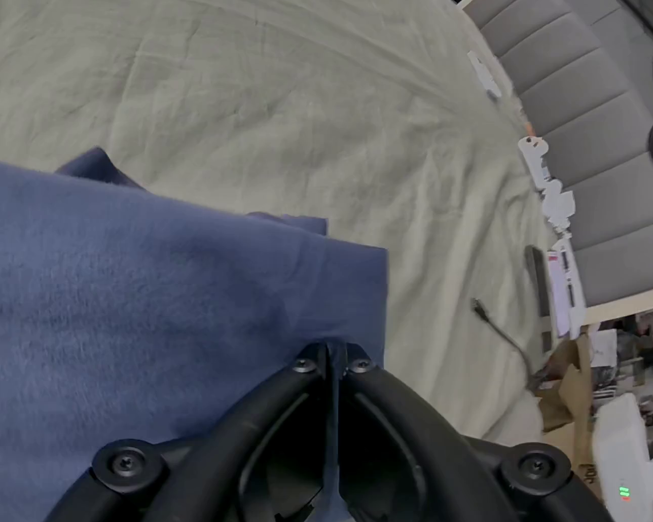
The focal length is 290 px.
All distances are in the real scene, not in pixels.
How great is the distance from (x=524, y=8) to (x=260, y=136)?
3.490 ft

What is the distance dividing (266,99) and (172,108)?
7.3 cm

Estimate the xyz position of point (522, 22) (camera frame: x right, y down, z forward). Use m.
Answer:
(0.638, -0.739, 0.556)

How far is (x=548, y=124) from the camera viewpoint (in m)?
0.58

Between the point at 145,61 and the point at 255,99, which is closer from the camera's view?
the point at 145,61

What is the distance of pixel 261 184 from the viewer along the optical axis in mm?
171

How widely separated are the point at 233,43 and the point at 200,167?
4.77 inches

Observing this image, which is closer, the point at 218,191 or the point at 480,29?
the point at 218,191

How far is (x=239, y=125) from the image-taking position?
0.554 feet

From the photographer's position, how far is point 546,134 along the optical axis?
0.59m

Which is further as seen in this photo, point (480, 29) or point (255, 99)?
point (480, 29)

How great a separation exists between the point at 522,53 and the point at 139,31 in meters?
0.99

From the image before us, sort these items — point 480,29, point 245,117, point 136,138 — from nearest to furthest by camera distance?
point 136,138
point 245,117
point 480,29

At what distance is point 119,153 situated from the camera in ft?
0.39

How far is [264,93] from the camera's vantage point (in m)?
0.19

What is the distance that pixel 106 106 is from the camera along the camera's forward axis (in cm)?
11.6

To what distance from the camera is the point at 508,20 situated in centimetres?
59.2

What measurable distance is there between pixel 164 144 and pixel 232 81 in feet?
0.24

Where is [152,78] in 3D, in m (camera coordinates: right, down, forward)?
(-0.112, -0.110, 0.134)

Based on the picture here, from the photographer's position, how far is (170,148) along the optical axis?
140 mm

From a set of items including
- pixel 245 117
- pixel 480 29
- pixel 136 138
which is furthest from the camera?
pixel 480 29

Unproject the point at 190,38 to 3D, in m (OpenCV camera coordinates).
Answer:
(-0.104, -0.160, 0.154)

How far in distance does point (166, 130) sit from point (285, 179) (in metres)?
0.08
